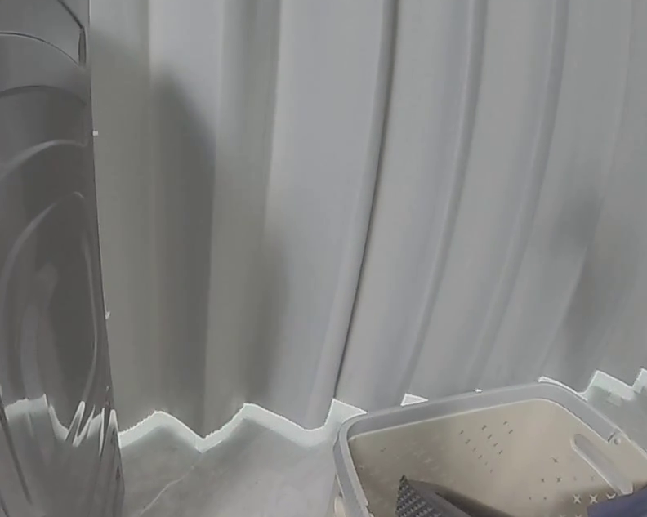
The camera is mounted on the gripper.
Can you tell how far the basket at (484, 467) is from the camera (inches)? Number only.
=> 23.7
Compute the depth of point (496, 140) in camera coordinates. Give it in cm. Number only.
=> 81.7
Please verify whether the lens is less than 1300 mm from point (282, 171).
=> Yep.
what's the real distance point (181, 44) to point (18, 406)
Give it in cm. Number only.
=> 54.6
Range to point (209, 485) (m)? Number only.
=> 0.707
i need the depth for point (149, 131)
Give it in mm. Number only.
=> 616
